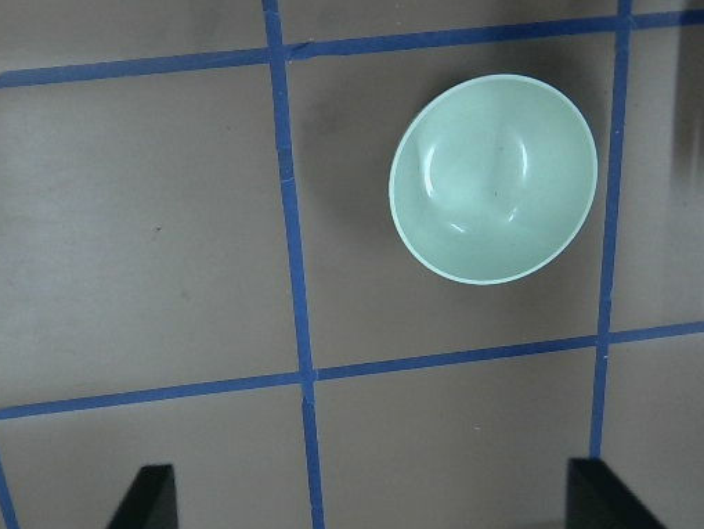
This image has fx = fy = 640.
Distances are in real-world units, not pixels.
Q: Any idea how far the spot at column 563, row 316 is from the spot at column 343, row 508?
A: 9.4 inches.
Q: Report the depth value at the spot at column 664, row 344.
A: 21.0 inches.
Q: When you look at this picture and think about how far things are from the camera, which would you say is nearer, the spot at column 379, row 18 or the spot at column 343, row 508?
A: The spot at column 379, row 18.
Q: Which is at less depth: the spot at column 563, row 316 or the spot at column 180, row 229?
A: The spot at column 180, row 229.
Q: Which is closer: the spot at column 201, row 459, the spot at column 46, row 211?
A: The spot at column 46, row 211.
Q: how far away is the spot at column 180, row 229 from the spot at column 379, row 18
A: 7.7 inches.
